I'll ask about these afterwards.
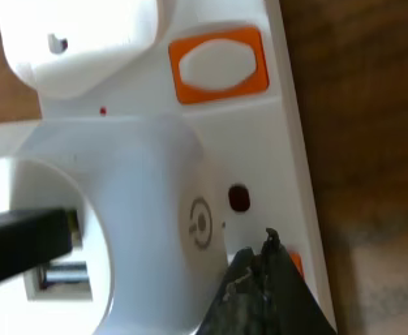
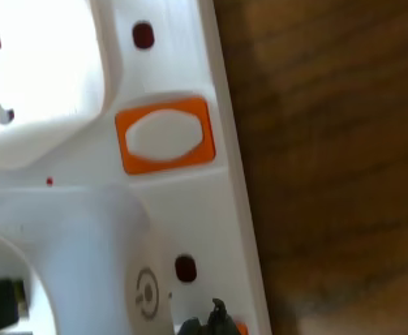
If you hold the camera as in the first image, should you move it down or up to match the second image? up
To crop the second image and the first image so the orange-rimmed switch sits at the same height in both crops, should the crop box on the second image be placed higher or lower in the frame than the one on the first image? lower
